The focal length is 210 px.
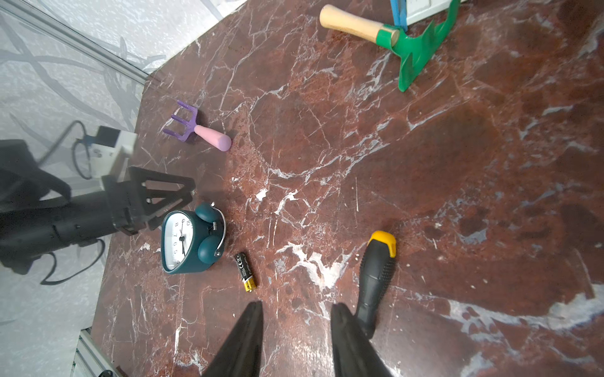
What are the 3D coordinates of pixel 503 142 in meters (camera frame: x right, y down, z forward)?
(0.166, -0.035, 0.168)

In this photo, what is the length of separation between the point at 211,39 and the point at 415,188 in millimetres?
512

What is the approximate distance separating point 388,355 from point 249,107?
350 mm

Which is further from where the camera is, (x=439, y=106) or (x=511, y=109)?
(x=439, y=106)

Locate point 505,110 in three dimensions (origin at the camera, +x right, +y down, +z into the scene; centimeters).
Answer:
(17.0, -6.0, 17.1)

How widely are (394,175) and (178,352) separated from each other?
1.326 ft

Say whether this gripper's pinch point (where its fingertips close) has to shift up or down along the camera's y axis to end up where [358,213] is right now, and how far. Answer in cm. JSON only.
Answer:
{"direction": "up", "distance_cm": 2.7}

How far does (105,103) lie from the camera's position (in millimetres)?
639

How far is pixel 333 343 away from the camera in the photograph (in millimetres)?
91

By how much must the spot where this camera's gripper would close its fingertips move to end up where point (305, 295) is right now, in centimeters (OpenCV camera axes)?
(1.1, 6.0, 14.3)

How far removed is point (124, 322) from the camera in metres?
0.458

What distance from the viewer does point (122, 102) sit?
672 mm

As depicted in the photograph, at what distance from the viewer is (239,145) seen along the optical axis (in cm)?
35.0

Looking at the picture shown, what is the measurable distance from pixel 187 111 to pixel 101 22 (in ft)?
1.142

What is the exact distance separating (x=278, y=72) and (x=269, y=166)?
5.63 inches

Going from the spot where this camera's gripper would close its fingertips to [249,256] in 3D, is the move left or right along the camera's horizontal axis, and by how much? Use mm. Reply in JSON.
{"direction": "left", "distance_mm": 63}

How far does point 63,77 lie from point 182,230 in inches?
24.42

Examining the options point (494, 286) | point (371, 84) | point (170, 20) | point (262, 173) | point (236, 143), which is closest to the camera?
point (494, 286)

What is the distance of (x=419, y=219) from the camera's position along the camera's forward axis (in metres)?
0.191

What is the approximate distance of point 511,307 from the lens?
0.491 ft

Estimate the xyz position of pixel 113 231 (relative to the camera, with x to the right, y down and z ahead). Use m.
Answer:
(-0.245, 0.053, 0.286)

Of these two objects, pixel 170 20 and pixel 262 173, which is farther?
pixel 170 20

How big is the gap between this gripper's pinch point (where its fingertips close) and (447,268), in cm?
14.7

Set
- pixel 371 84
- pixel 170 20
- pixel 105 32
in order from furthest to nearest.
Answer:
pixel 105 32
pixel 170 20
pixel 371 84

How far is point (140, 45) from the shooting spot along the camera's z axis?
1.950 ft

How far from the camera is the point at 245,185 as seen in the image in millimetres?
326

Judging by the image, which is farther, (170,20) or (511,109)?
(170,20)
